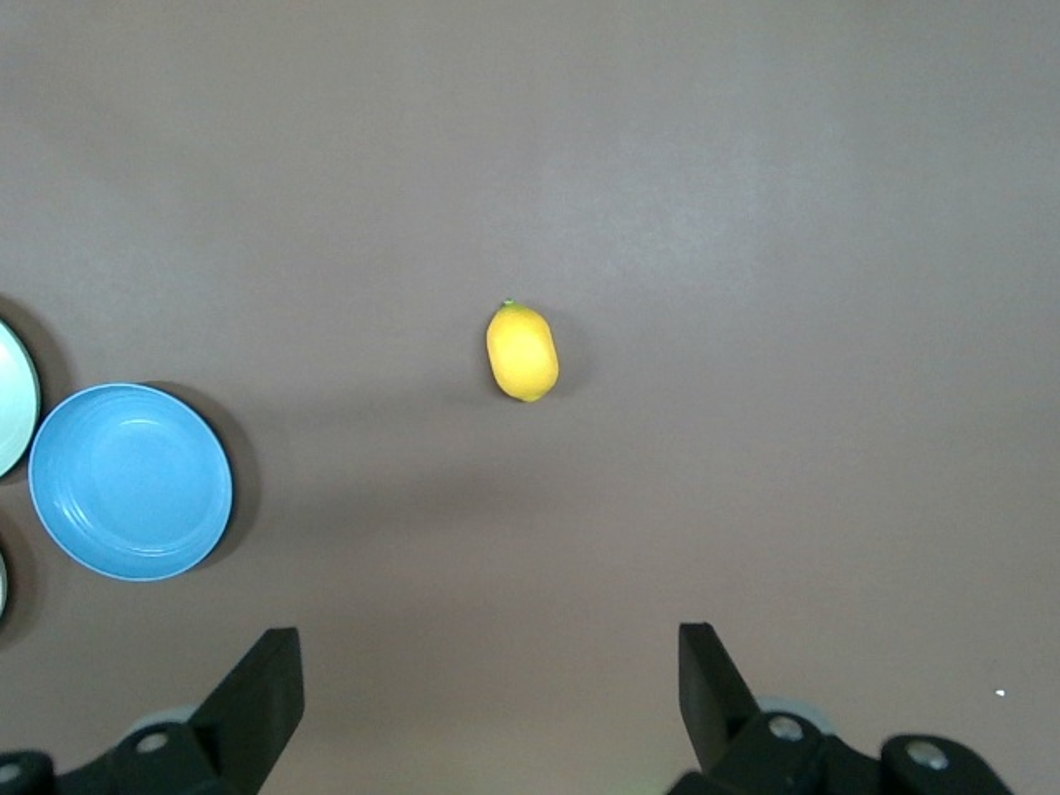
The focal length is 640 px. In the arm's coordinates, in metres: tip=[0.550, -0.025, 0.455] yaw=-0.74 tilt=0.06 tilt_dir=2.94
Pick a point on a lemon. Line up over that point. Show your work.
Lemon: pixel (520, 346)
Where the gripper would land: (539, 398)
Error right in the image ≈ -0.016 m
Error up in the image ≈ 0.048 m
Image right, in the arm's axes = (cos(yaw), sin(yaw)) = (cos(-0.74), sin(-0.74)) = (0.738, -0.674)
Image up, in the arm's axes = (-sin(yaw), cos(yaw)) = (0.674, 0.738)
Move = error right × image right + error up × image up = -0.016 × (0.738, -0.674) + 0.048 × (0.674, 0.738) = (0.021, 0.046) m
New position = tip + move = (0.550, -0.025) + (0.021, 0.046) = (0.571, 0.021) m
Distance to move = √(0.021² + 0.046²) = 0.051 m
Lined up to begin with (within 0.02 m)? 0.051 ≥ 0.02, so no
